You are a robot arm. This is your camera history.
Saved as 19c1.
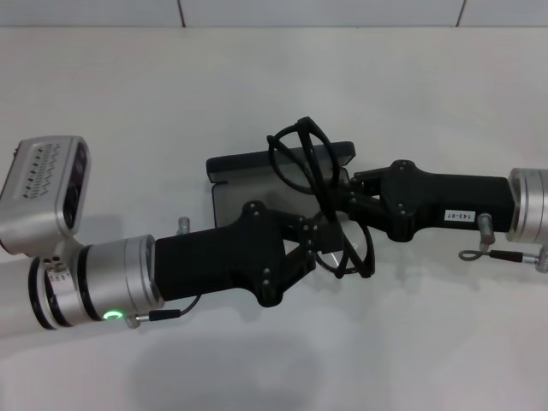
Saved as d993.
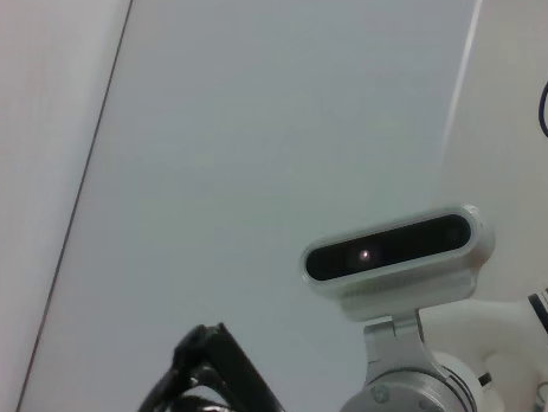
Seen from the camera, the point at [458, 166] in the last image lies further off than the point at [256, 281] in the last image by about 1110 millimetres.
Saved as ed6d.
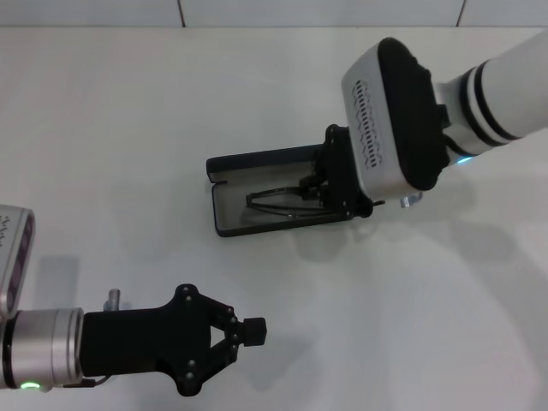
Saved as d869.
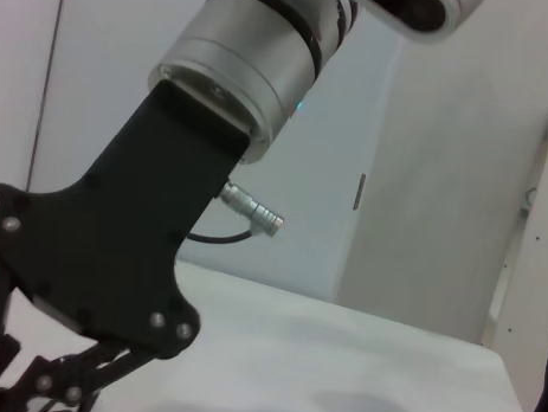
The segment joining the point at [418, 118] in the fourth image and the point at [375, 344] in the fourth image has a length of 1085 millimetres.
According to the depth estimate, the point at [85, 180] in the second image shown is 842 millimetres from the camera.
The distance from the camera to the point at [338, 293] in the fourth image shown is 877 millimetres.
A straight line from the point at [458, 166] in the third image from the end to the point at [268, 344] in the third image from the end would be 1250 millimetres long.
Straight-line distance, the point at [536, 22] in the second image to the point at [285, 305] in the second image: 1440 millimetres.
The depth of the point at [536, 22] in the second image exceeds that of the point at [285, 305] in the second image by 1125 millimetres.
